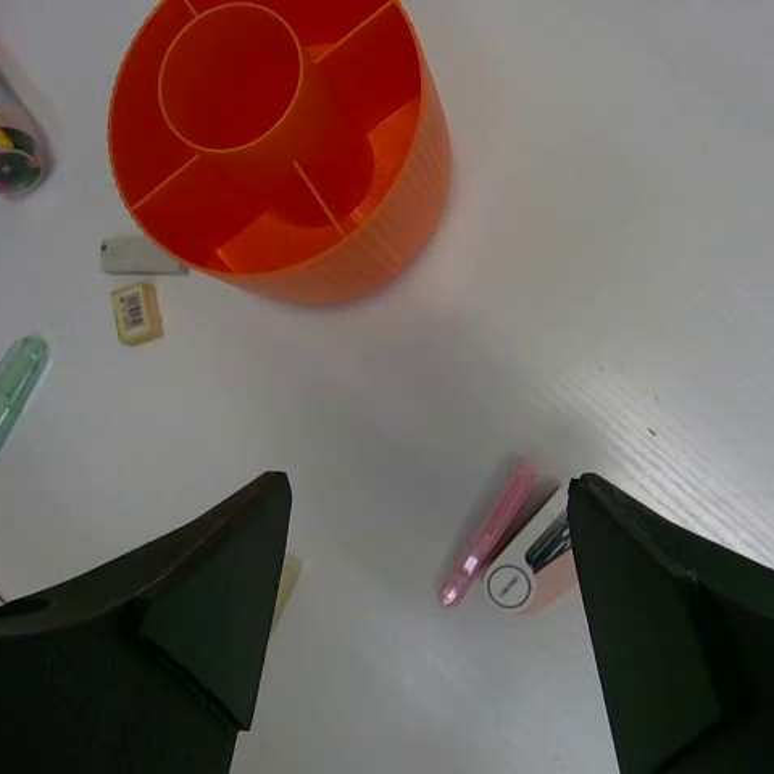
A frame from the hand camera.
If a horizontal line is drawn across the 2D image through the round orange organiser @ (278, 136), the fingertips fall below it.
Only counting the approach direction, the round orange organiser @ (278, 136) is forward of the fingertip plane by 15.8cm.
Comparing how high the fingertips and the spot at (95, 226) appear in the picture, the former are lower.
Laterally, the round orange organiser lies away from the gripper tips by 5.9cm left.
